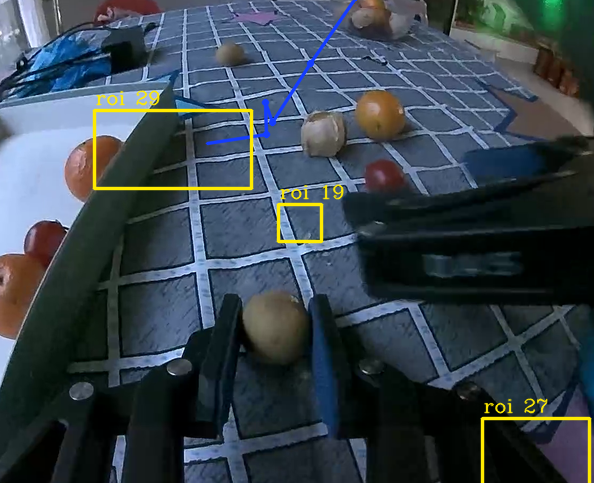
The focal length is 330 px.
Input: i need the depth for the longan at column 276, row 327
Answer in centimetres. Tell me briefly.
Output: Somewhere near 10.3cm.
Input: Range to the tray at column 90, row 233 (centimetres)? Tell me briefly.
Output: Maybe 11.9cm.
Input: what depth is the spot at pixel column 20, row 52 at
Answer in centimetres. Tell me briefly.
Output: About 100.1cm from the camera.
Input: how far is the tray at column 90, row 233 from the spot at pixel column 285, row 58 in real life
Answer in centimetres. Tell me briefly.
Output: Just about 27.7cm.
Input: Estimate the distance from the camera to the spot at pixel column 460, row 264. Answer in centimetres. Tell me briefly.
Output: 8.0cm.
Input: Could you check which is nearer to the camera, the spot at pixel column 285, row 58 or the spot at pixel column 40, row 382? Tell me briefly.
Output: The spot at pixel column 40, row 382, it seems.
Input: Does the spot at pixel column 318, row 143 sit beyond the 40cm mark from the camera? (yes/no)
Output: No
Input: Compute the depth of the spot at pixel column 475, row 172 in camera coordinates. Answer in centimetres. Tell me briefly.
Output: The depth is 17.4cm.
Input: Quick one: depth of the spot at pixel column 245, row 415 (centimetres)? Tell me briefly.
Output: 10.3cm.
